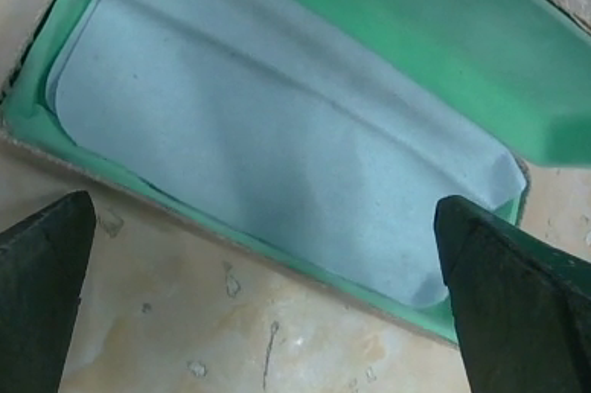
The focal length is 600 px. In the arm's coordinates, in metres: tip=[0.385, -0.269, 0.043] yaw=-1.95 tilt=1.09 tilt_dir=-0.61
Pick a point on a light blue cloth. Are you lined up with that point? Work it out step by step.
Light blue cloth: pixel (268, 127)
Going straight down, the gripper lands at: (236, 214)
Gap right in the image ≈ 0.008 m
Gap up in the image ≈ 0.025 m
Image right, in the arm's axes = (cos(yaw), sin(yaw)) = (cos(-1.95), sin(-1.95)) = (-0.370, -0.929)
Image up, in the arm's axes = (-sin(yaw), cos(yaw)) = (0.929, -0.370)
Move = gap right · image right + gap up · image up = 0.008 · (-0.370, -0.929) + 0.025 · (0.929, -0.370) = (0.020, -0.017) m
Target = tip + move = (0.385, -0.269) + (0.020, -0.017) = (0.405, -0.286) m
Distance to move = √(0.020² + (-0.017)²) = 0.026 m
Lined up (within 0.02 m)? 0.026 ≥ 0.02, so no
